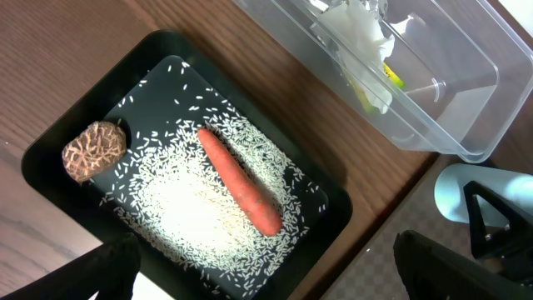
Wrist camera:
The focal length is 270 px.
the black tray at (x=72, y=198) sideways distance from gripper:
Left: 19 cm.
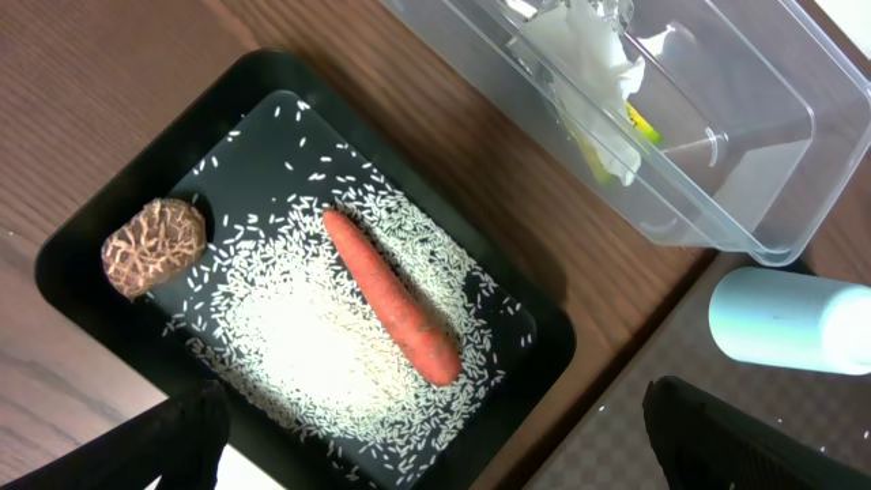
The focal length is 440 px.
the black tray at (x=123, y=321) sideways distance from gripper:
Left: 19 cm.
